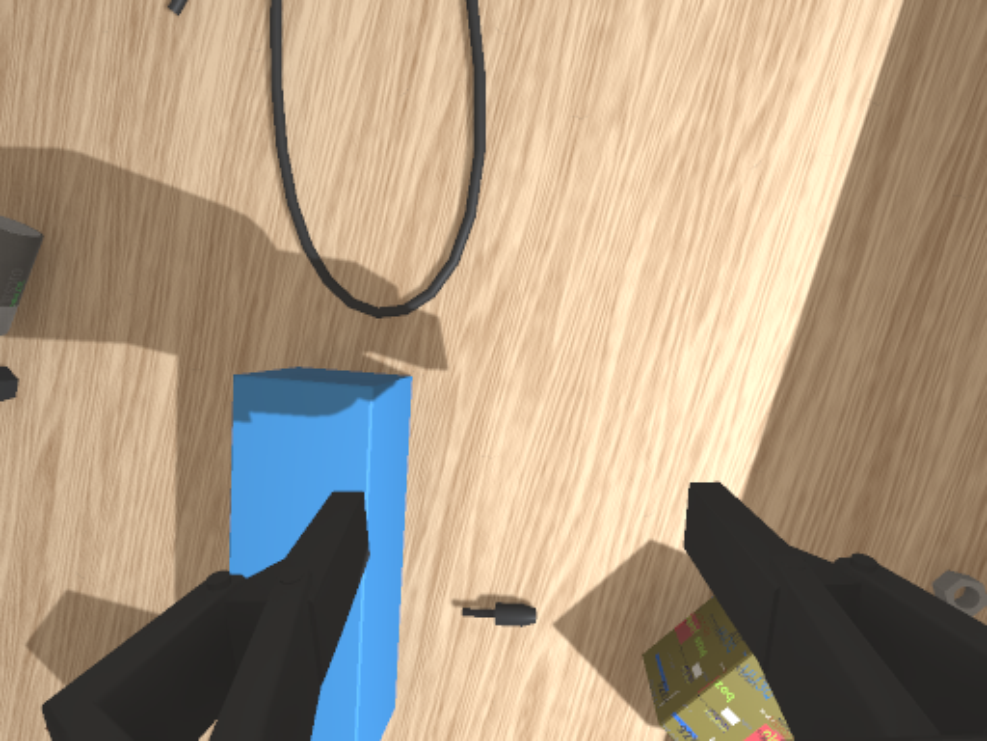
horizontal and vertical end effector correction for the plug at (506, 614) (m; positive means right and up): (-0.002, -0.105)
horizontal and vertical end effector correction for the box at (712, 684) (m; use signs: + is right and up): (+0.080, -0.096)
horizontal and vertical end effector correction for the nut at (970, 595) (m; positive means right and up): (+0.210, -0.078)
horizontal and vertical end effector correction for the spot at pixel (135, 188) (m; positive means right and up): (-0.206, +0.106)
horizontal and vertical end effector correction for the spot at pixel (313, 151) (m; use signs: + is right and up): (-0.102, +0.123)
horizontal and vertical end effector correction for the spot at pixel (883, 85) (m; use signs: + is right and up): (+0.166, +0.145)
